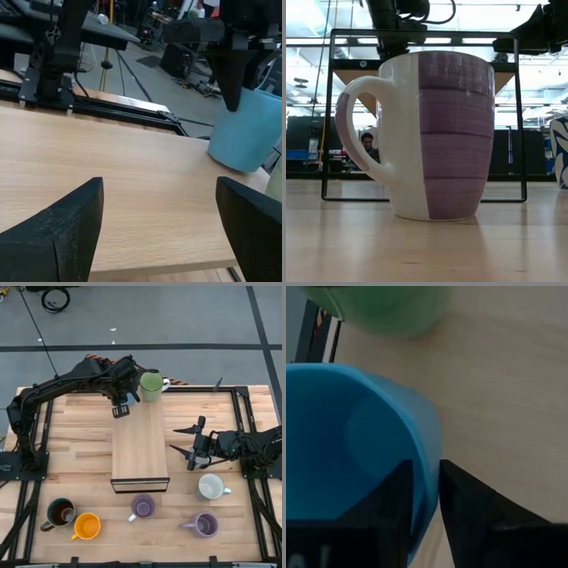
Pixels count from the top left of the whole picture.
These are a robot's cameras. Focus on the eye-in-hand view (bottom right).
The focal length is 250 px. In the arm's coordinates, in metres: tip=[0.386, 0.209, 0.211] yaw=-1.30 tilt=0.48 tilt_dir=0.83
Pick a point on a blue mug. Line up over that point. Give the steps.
Blue mug: at (311, 443)
Spot straight below the gripper: (451, 460)
Error right in the image ≈ -0.068 m
Error up in the image ≈ 0.014 m
Image right, in the arm's axes = (cos(yaw), sin(yaw)) = (cos(-1.30), sin(-1.30)) = (0.267, -0.964)
Image up, in the arm's axes = (-sin(yaw), cos(yaw)) = (0.964, 0.267)
Move = error right × image right + error up × image up = -0.068 × (0.267, -0.964) + 0.014 × (0.964, 0.267) = (-0.005, 0.069) m
New position = tip + move = (0.386, 0.209) + (-0.005, 0.069) = (0.381, 0.278) m
Distance to move = √((-0.005)² + 0.069²) = 0.069 m
Lined up to begin with (within 0.02 m)? 0.069 ≥ 0.02, so no
